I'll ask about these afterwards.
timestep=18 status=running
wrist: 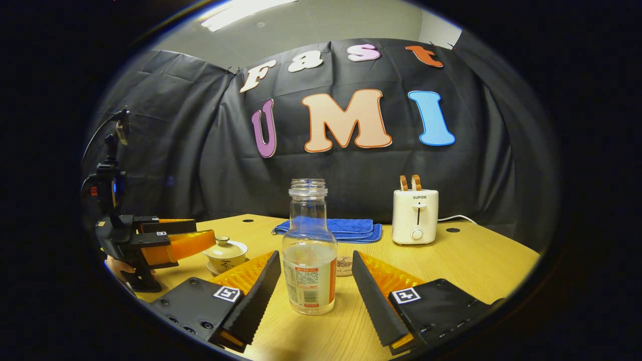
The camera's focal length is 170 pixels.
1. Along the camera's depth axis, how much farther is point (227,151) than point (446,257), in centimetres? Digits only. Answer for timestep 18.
63.2
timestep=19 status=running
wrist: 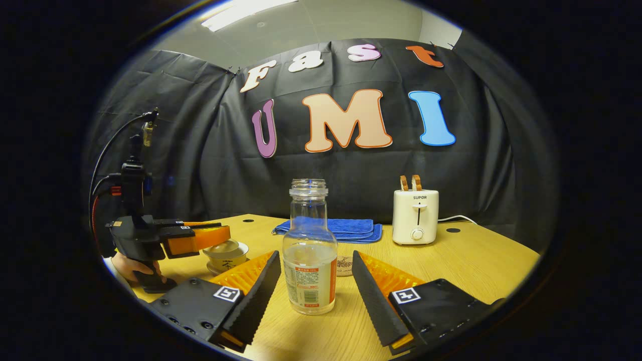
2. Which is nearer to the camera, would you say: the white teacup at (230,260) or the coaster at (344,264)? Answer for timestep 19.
white teacup
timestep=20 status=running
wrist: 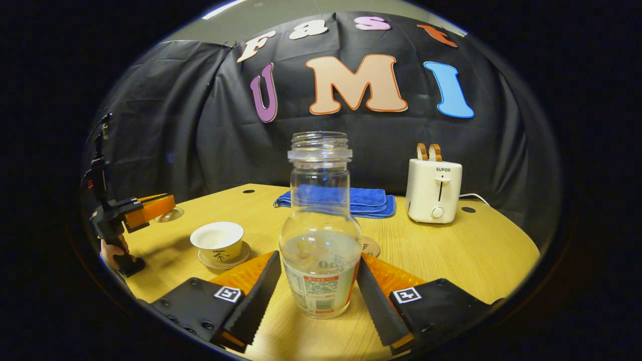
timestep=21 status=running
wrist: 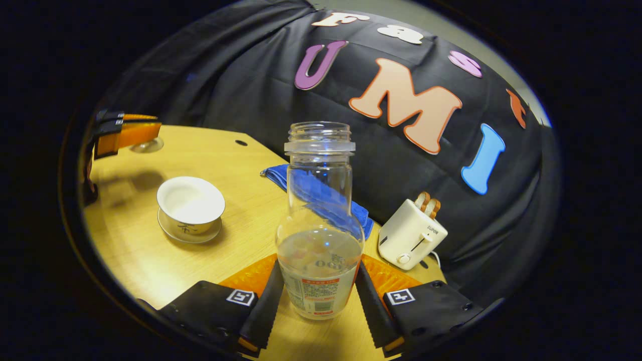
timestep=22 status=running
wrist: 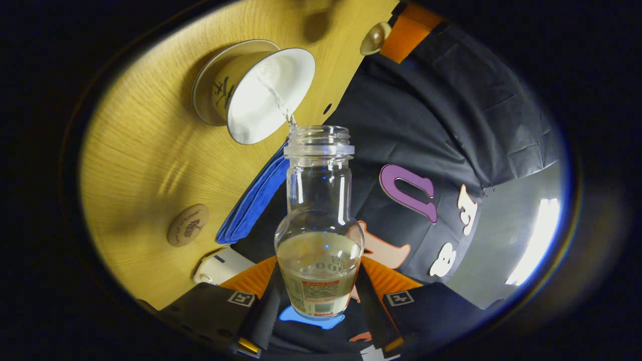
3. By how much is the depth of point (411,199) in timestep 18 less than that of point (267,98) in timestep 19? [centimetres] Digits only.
44.8
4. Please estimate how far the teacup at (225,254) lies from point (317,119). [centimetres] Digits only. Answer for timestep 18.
70.7
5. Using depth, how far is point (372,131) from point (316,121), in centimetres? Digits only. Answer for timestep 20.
23.2
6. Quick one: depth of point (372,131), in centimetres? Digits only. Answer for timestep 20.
54.2
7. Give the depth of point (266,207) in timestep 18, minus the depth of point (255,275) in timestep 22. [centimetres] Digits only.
73.8
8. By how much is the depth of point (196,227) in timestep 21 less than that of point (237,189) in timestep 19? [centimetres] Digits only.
74.7
